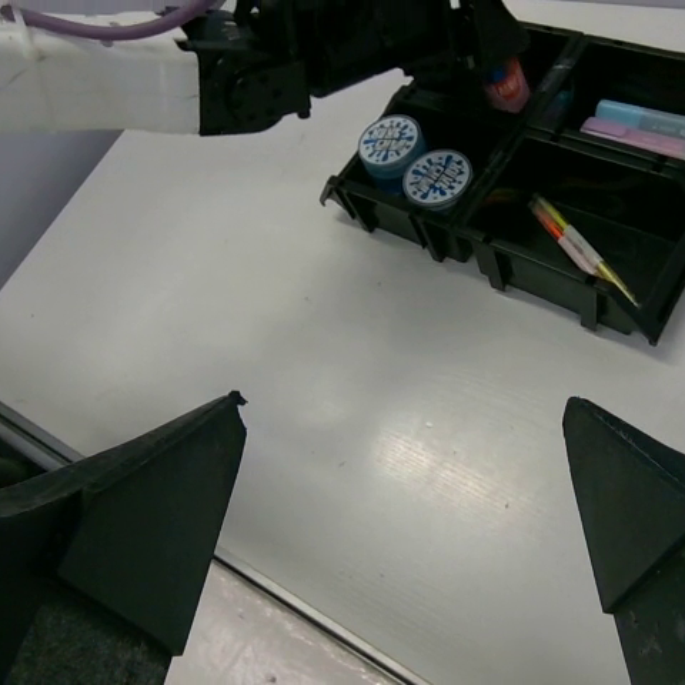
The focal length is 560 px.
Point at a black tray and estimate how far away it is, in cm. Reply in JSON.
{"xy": [641, 206], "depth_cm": 47.4}
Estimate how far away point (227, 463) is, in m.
0.14
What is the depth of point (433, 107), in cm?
52.5
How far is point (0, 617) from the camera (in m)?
0.07
